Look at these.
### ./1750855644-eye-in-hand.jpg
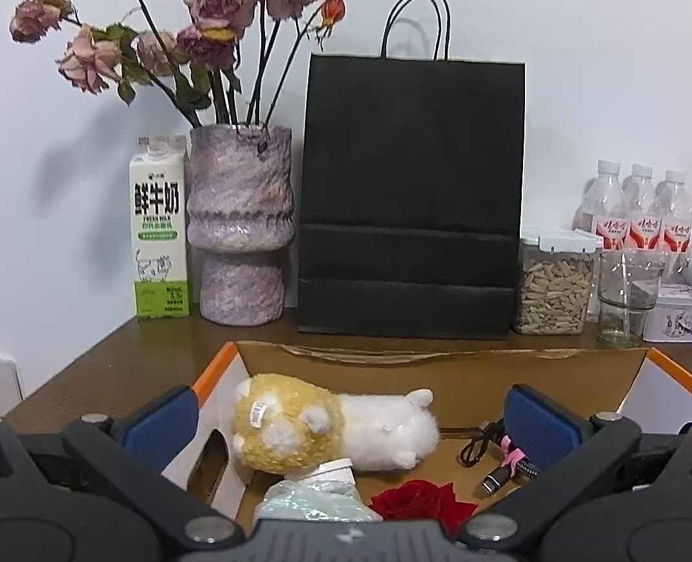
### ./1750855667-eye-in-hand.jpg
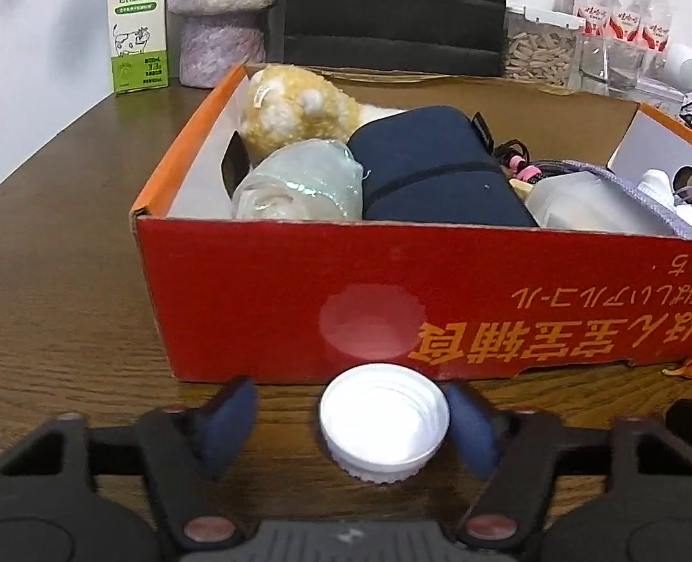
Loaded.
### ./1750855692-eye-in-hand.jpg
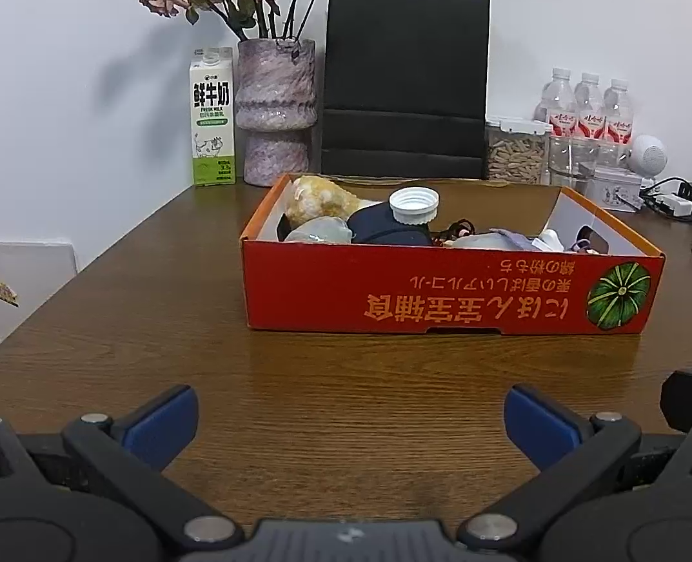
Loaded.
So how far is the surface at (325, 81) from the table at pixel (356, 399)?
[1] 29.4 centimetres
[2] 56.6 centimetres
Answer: [2] 56.6 centimetres
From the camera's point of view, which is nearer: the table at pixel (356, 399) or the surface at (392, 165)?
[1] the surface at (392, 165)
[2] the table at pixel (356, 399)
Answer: [2] the table at pixel (356, 399)
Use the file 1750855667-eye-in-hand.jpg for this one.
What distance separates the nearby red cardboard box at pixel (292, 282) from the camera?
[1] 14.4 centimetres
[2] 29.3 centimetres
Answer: [1] 14.4 centimetres
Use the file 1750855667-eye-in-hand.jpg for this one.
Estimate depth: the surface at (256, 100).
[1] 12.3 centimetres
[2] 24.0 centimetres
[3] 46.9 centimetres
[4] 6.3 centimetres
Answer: [2] 24.0 centimetres
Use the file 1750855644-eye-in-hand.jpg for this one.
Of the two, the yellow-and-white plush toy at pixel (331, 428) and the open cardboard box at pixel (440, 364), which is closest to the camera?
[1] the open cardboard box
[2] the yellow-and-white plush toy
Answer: [2] the yellow-and-white plush toy
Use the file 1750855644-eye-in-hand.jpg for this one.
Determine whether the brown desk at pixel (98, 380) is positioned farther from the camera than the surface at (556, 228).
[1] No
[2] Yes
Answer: [1] No
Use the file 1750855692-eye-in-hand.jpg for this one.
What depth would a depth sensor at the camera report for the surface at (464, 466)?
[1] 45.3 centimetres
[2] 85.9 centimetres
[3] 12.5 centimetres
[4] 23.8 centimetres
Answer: [4] 23.8 centimetres
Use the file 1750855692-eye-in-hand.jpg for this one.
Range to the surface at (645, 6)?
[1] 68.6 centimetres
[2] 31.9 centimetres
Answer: [1] 68.6 centimetres
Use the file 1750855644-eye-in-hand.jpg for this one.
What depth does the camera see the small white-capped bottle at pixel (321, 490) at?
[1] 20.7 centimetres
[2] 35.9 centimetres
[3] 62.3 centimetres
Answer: [1] 20.7 centimetres
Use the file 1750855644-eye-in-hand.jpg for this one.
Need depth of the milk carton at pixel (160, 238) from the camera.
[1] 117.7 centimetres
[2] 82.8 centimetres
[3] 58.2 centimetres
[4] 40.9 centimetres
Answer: [3] 58.2 centimetres
